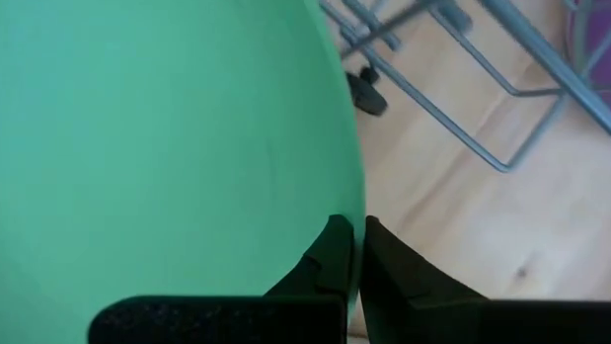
Q1. distance from the green plate near (172, 142) to point (601, 244)? Tell me briefly.
A1. Close to 40.0 centimetres.

Q2. So how far away from us is the green plate near (172, 142) in this picture? Tell me briefly.
A2. Estimated at 14.0 centimetres.

Q3. Compute the depth of point (601, 244) in camera coordinates. Answer in a sentence.
A3. The depth is 30.7 centimetres.

Q4. Where along the depth axis is point (216, 281), counting from the camera? Tell me briefly.
A4. Maybe 14.4 centimetres.

Q5. Find the depth of point (307, 223). Tell me briefly.
A5. 12.0 centimetres or so.

Q6. What distance separates point (479, 206) from the camera? Tell me briefly.
A6. 27.1 centimetres.

Q7. Between point (548, 178) and point (216, 281), how far is it? Tell me briefly.
A7. 29.6 centimetres

Q8. Report the depth value at point (199, 39). Tell me briefly.
A8. About 11.8 centimetres.

